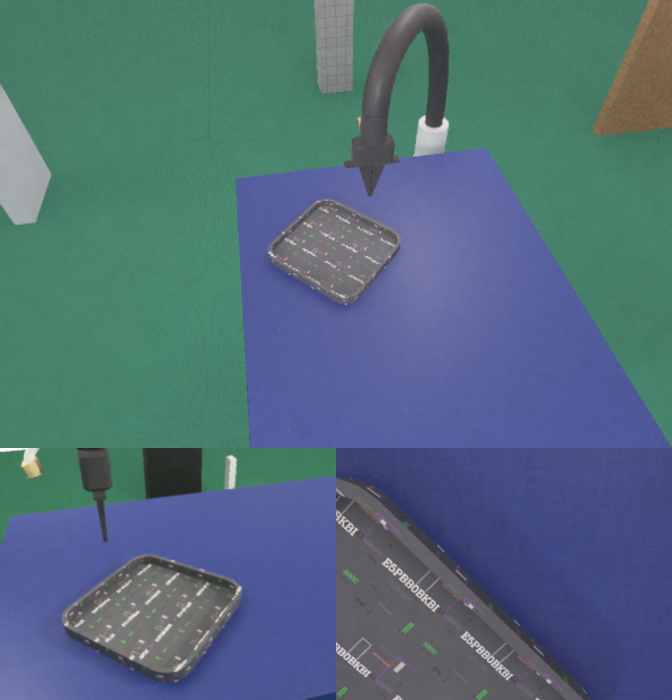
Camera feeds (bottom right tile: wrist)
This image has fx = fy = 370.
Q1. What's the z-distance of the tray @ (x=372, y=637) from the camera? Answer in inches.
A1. 9.4

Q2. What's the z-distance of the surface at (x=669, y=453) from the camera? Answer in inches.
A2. 8.4

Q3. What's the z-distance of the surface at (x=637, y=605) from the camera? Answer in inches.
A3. 9.2

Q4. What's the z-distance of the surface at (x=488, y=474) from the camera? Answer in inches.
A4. 8.5

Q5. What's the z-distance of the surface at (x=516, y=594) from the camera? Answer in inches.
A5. 9.2

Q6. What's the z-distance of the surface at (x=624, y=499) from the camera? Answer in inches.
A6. 8.6

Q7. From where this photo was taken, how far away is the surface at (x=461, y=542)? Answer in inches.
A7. 8.9

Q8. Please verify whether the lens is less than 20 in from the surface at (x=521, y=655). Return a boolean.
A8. true

